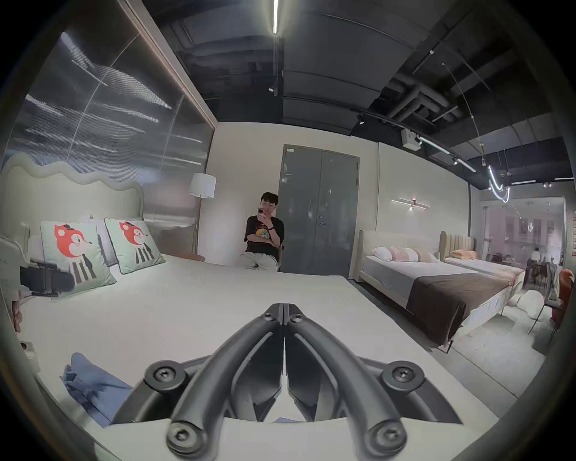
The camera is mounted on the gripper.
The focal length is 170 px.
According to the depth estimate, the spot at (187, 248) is 239 cm from the camera.
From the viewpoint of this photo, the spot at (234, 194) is 280 cm away.
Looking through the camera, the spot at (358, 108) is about 200 cm away.
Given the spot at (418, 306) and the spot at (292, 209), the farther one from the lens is the spot at (292, 209).
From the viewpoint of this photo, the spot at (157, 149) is 142 cm away.
